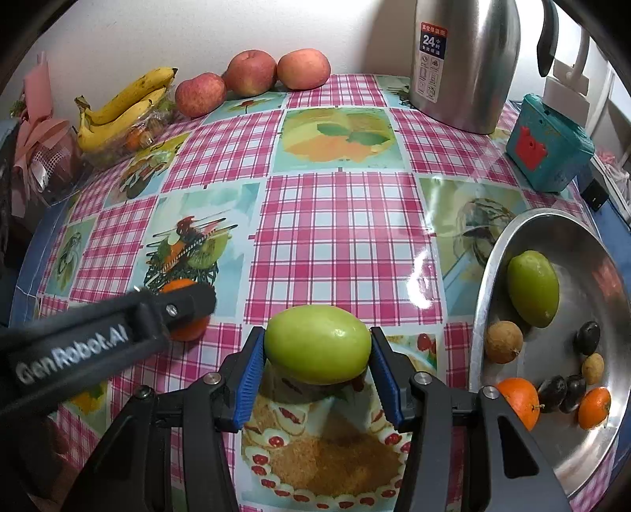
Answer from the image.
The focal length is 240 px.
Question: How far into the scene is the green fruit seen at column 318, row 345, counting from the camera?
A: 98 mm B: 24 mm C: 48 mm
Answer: A: 98 mm

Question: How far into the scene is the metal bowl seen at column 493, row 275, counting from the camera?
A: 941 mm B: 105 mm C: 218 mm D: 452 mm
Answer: B: 105 mm

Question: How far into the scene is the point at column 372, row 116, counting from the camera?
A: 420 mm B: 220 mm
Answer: B: 220 mm

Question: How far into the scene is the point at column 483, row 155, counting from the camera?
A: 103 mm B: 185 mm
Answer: B: 185 mm

